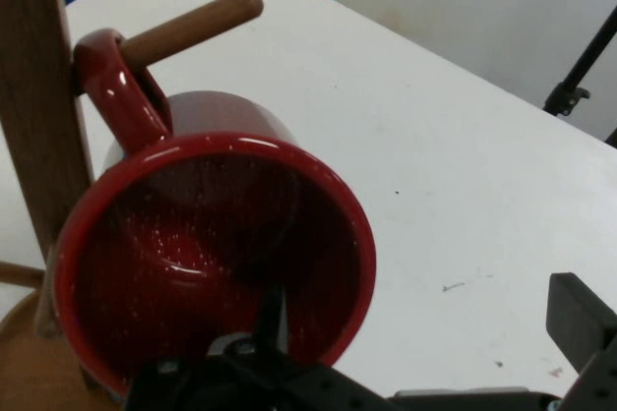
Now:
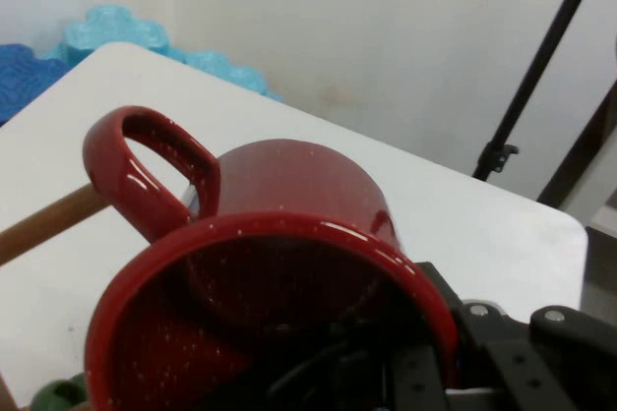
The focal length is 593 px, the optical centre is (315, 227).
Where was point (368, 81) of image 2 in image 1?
[436, 9]
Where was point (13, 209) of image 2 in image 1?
hidden
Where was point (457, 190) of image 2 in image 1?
[528, 122]
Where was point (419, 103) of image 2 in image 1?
[486, 39]
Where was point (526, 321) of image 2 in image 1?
[584, 259]
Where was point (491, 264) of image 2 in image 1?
[555, 199]
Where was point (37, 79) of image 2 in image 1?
out of view
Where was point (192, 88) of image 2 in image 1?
out of view
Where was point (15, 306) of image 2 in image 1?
hidden
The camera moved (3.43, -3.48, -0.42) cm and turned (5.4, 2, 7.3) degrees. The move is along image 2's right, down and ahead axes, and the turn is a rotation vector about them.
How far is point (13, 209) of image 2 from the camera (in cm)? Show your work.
Match in image 1: hidden, so can't triangulate
Estimated depth ≈ 52.2 cm
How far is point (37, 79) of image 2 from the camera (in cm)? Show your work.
Match in image 1: out of view, so can't triangulate
Estimated depth ≈ 69.8 cm
